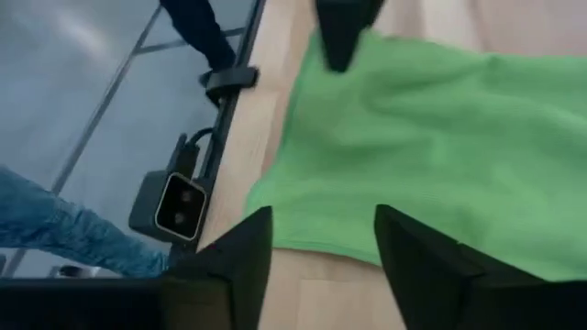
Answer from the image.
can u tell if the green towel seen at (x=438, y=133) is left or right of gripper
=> right
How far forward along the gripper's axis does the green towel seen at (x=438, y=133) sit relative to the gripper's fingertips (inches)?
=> around 4.8 in
